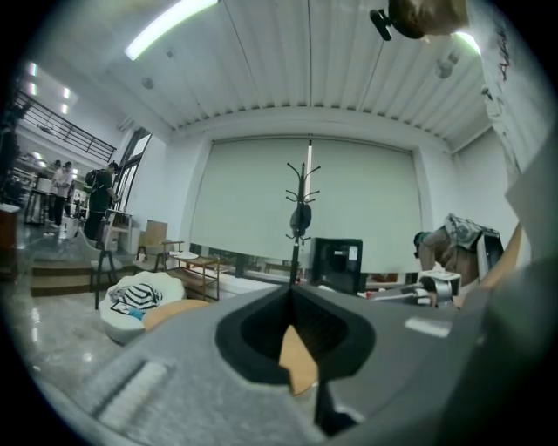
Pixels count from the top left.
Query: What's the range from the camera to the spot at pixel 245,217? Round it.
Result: 175cm
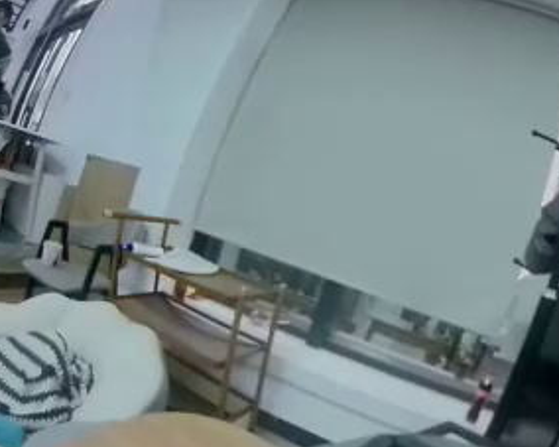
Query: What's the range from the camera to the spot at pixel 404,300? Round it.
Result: 120cm
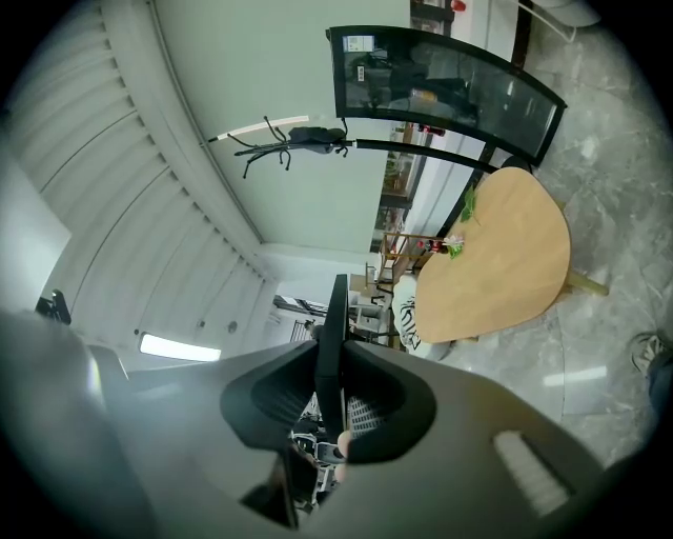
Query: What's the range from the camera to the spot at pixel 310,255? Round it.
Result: 246cm
